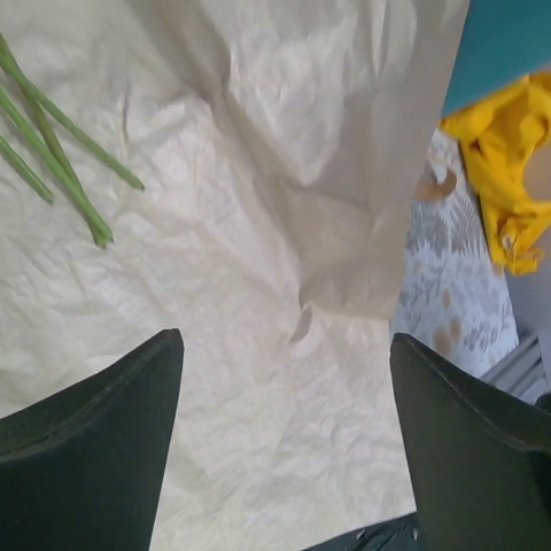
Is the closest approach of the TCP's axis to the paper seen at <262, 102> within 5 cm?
yes
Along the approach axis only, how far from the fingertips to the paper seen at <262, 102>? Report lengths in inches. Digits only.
7.7
